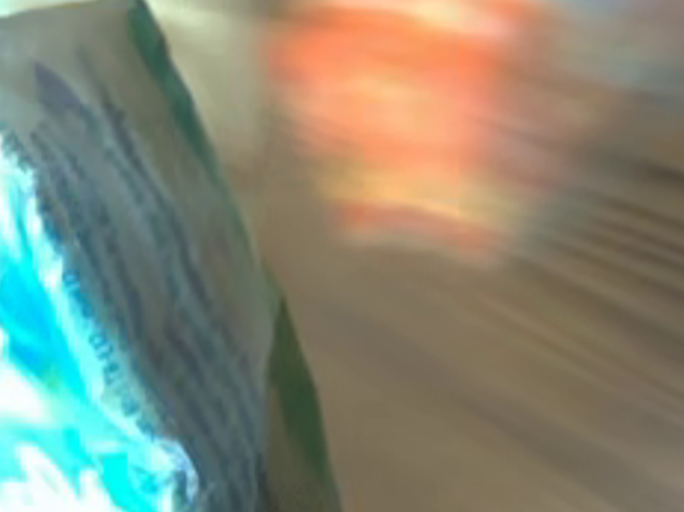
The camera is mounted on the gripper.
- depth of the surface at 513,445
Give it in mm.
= 225
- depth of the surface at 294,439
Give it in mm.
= 95
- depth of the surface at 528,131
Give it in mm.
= 198
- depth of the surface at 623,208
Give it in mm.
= 185
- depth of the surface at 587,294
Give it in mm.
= 196
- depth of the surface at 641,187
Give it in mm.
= 181
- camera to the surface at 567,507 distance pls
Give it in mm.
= 216
